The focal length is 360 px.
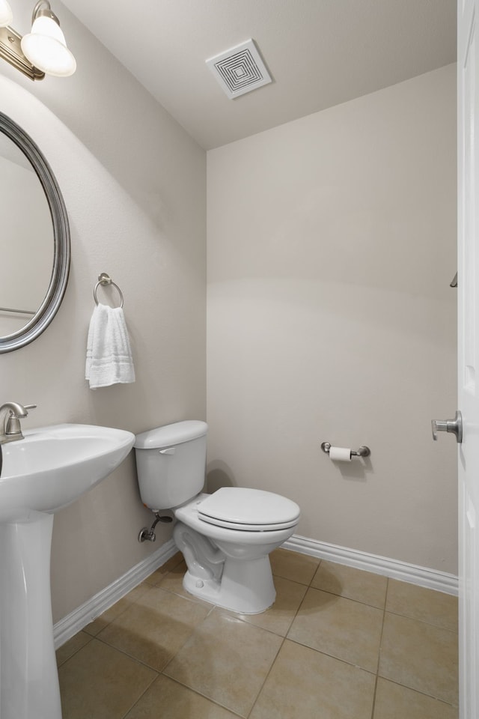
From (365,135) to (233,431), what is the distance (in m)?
1.69

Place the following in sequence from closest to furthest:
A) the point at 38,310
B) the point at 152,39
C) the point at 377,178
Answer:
the point at 38,310 < the point at 152,39 < the point at 377,178

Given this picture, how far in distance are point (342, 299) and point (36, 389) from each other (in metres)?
1.41

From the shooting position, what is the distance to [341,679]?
3.92 ft

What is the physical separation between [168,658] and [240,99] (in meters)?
2.42

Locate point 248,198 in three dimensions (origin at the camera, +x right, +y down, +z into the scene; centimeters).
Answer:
(5, -93, 208)

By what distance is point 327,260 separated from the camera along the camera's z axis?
6.13ft

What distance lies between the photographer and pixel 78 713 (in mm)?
1079

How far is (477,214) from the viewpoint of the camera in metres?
0.60

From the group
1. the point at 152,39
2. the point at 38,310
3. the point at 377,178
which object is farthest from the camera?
the point at 377,178

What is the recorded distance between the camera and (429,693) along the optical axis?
1.15 m

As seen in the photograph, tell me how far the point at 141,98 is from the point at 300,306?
4.13 feet

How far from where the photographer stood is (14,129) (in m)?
1.17

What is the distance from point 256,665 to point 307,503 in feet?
2.63

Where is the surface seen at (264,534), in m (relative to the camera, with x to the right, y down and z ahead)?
(0.10, 0.67, 1.38)

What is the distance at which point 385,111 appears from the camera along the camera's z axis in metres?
1.73

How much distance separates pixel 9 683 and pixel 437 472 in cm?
167

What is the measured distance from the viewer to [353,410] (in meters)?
1.81

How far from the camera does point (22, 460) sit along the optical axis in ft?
3.36

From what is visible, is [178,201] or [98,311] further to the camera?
[178,201]

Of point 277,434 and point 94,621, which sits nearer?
point 94,621

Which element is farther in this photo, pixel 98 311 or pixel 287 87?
pixel 287 87

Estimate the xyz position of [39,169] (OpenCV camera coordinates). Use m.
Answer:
(-0.69, -0.66, 1.25)
